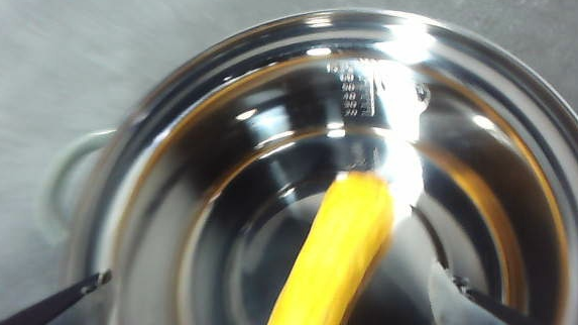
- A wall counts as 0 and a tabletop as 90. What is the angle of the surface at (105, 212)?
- About 36°
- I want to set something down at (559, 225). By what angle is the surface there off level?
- About 72°
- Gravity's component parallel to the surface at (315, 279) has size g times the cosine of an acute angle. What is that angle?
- About 84°
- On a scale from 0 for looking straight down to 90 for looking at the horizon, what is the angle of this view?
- About 30°
